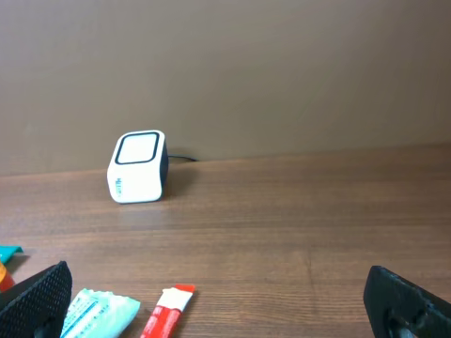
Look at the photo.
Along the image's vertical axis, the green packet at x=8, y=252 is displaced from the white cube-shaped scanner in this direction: down.
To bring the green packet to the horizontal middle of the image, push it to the right.
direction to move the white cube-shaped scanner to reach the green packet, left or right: left
